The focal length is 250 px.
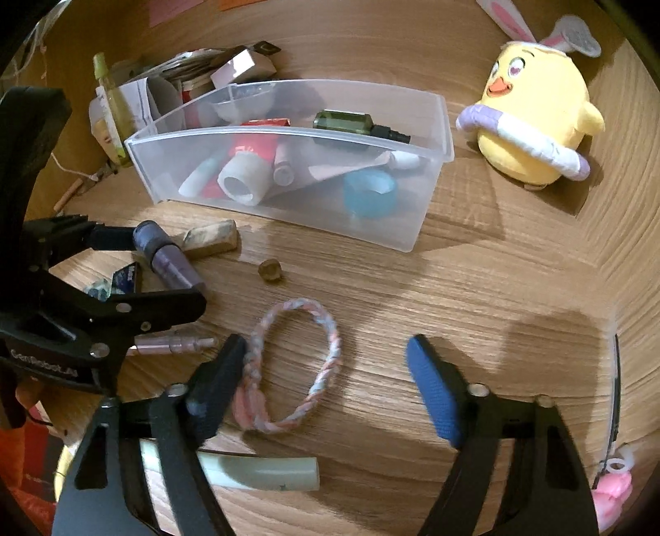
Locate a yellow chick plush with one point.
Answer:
(540,120)

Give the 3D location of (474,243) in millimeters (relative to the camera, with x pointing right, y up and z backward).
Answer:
(110, 23, -163)

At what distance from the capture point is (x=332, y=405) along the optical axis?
0.106 meters

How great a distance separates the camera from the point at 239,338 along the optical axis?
104 mm

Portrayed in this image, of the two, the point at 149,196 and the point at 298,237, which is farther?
the point at 149,196

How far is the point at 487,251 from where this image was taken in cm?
15.8

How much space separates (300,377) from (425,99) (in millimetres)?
259

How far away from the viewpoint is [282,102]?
0.801ft

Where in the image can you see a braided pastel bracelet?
[289,367]

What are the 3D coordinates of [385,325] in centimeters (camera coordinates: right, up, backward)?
(3.2, -2.7, -13.0)

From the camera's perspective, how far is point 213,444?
93mm

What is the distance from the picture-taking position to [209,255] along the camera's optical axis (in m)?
0.165

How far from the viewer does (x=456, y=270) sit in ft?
0.490

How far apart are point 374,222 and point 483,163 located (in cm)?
21.0

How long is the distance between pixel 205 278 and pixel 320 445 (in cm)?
12.1

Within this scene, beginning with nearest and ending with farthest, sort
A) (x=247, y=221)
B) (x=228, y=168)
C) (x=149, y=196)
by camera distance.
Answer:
(x=228, y=168) < (x=247, y=221) < (x=149, y=196)

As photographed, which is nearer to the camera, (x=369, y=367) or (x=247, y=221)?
(x=369, y=367)

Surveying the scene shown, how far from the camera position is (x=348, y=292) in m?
0.143

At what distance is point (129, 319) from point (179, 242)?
0.111 meters
